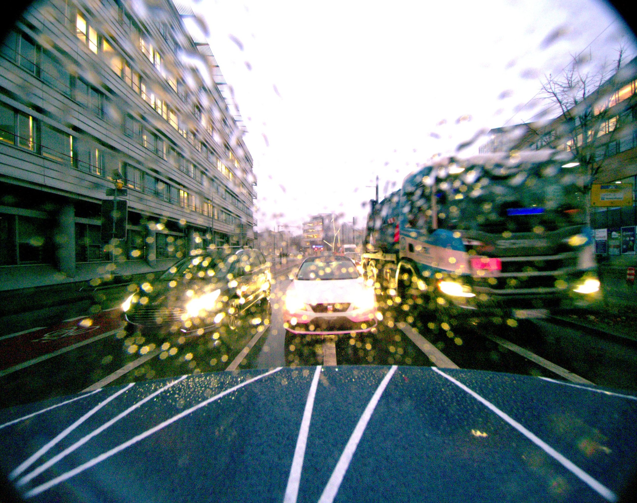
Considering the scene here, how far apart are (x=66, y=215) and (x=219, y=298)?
42.0ft

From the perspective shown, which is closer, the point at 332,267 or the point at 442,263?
the point at 442,263

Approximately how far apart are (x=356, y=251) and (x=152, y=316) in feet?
92.0

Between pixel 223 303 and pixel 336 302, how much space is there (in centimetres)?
212

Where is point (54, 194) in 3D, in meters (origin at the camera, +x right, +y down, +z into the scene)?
(-11.89, -2.65, 10.04)

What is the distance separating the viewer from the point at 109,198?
35.3ft

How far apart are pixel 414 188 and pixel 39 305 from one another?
40.6 ft

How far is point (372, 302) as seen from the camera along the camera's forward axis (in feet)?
13.1

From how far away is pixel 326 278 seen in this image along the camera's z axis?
689cm

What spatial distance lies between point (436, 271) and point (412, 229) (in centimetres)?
87

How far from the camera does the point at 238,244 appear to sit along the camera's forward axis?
4134 centimetres

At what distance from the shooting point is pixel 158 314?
11.7ft

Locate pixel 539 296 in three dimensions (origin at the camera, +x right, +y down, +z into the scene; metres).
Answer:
(3.42, 0.67, 3.49)

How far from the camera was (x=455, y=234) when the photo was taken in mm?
3627

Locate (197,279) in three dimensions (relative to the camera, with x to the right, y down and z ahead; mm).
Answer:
(-3337, 686, 6127)

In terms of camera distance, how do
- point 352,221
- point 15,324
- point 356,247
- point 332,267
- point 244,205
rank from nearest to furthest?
point 332,267 → point 15,324 → point 356,247 → point 244,205 → point 352,221

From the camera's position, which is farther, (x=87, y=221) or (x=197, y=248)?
(x=197, y=248)

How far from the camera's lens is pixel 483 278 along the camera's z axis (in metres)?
3.49

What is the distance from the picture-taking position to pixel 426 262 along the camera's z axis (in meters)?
3.96

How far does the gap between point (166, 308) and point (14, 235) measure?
40.3ft

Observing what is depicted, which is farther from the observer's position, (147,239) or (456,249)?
(147,239)

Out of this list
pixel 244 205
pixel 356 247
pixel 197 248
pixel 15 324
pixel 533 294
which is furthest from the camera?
pixel 244 205

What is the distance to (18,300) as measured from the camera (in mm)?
8316
